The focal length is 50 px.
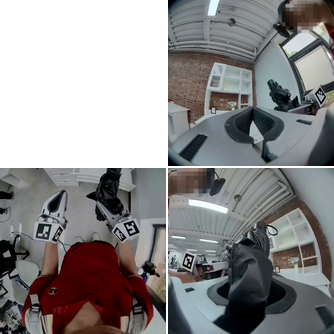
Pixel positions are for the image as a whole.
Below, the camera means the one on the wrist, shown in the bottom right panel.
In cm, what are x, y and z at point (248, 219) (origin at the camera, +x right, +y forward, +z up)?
(-10.1, 171.3, 113.5)

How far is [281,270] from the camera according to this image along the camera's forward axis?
1.106m

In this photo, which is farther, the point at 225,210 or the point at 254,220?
the point at 254,220

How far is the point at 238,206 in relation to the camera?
1510 millimetres

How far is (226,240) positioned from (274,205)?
12.264 ft

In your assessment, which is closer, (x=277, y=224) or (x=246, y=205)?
(x=277, y=224)

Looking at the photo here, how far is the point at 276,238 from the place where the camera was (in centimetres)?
111.5

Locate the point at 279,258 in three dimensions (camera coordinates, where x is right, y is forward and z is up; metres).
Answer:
(0.725, 1.242, -0.189)

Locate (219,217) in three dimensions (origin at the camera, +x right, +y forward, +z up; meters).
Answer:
(-1.341, 1.854, 1.420)

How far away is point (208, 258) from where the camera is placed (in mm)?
4095

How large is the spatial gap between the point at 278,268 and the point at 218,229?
10.847 ft

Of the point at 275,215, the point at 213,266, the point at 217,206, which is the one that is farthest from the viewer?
the point at 275,215

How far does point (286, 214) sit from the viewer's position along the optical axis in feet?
2.730

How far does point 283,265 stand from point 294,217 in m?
1.164

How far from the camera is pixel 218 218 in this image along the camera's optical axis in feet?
6.093

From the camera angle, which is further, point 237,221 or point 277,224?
point 237,221

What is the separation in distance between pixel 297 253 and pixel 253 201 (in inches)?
78.76

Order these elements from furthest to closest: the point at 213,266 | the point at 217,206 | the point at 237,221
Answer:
the point at 237,221
the point at 217,206
the point at 213,266

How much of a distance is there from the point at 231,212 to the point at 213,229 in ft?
5.489

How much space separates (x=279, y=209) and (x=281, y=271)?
1777 millimetres

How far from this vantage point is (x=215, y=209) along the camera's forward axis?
1.090 meters

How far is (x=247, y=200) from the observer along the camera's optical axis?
1336 millimetres

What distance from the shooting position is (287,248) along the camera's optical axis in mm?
993
